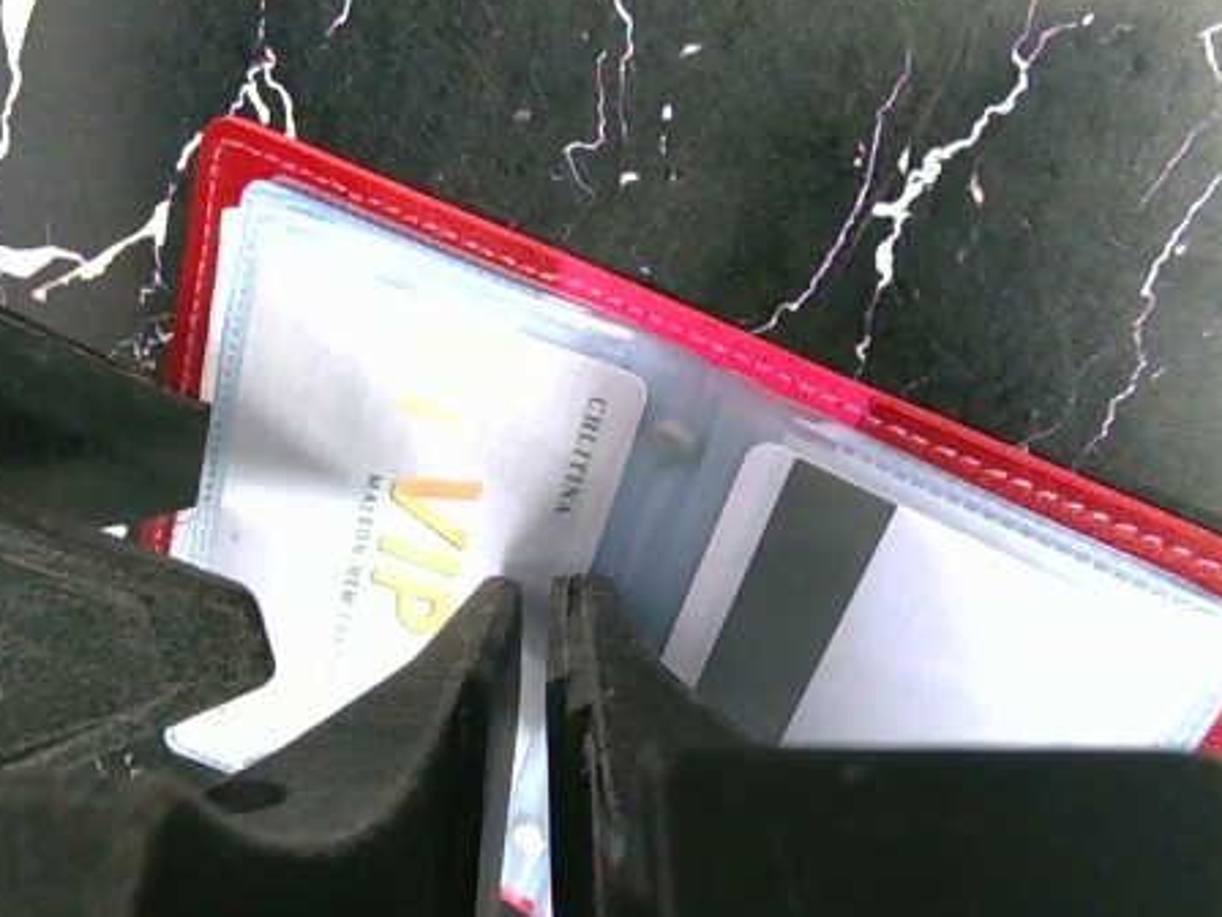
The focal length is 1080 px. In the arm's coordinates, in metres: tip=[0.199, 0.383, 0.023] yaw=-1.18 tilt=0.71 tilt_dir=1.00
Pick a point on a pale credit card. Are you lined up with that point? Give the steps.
Pale credit card: pixel (407, 448)
Going straight down, the gripper lands at: (536, 594)
Offset right in the image: about -0.020 m
Offset up in the image: about 0.018 m
Image right, in the arm's axes = (cos(yaw), sin(yaw)) = (cos(-1.18), sin(-1.18)) = (0.381, -0.925)
Image up, in the arm's axes = (-sin(yaw), cos(yaw)) = (0.925, 0.381)
Move = offset right * image right + offset up * image up = -0.020 * (0.381, -0.925) + 0.018 * (0.925, 0.381) = (0.009, 0.025) m
Goal = tip + move = (0.199, 0.383) + (0.009, 0.025) = (0.208, 0.408) m
Length of the move = sqrt(0.009^2 + 0.025^2) = 0.027 m
Lined up (within 0.02 m)? 0.027 >= 0.02, so no
